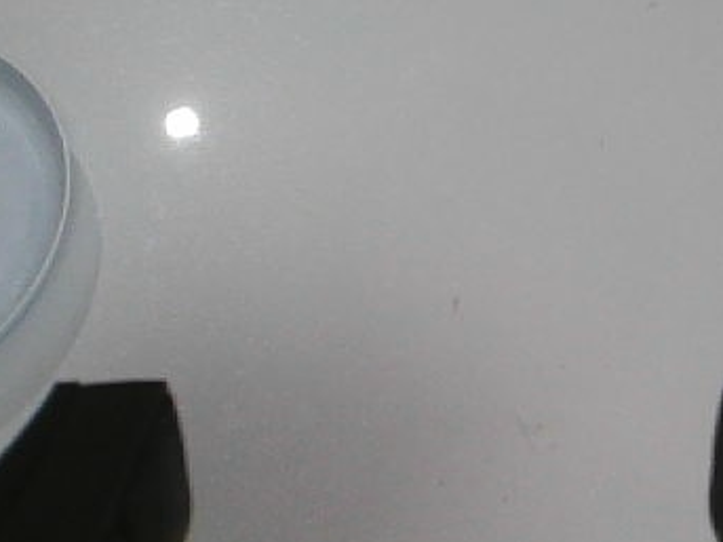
real distance the surface at (x=308, y=72) to the surface at (x=530, y=268): 14.2 centimetres
the surface at (x=22, y=74) z-depth: 48.0 centimetres
the surface at (x=447, y=431) to the surface at (x=298, y=454) straight line: 6.0 centimetres
lens-to-surface at (x=308, y=72) distance: 49.1 centimetres
3D dist the surface at (x=22, y=74) to the surface at (x=359, y=370): 20.6 centimetres
viewer distance to the surface at (x=319, y=17): 50.3 centimetres
